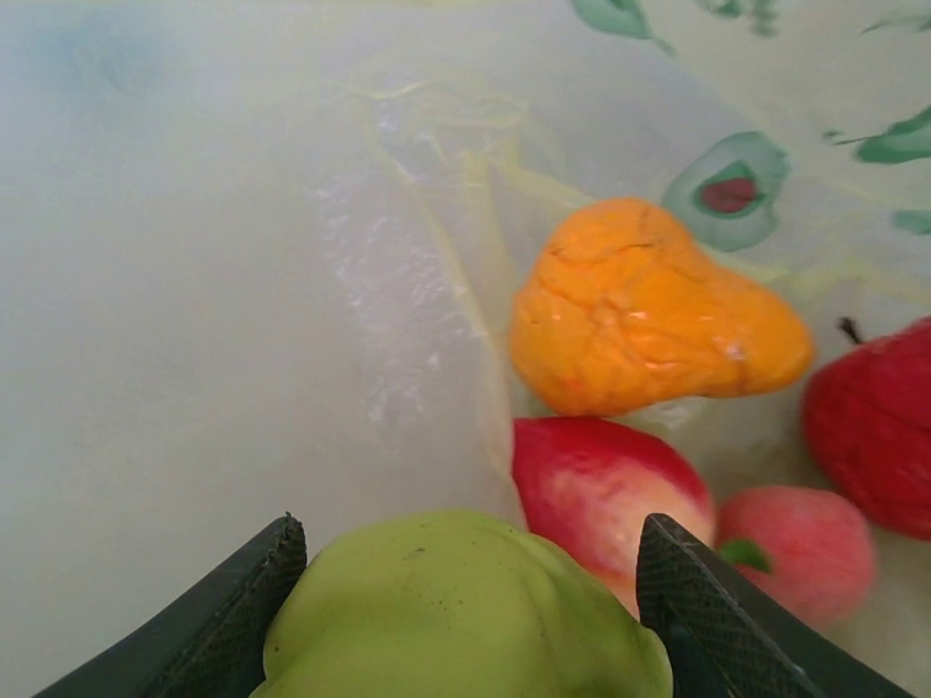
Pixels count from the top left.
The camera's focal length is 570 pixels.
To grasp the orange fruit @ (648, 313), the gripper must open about 7.0 centimetres.
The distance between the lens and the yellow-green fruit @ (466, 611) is 6.9 centimetres.
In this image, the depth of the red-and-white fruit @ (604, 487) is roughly 14.4 centimetres.
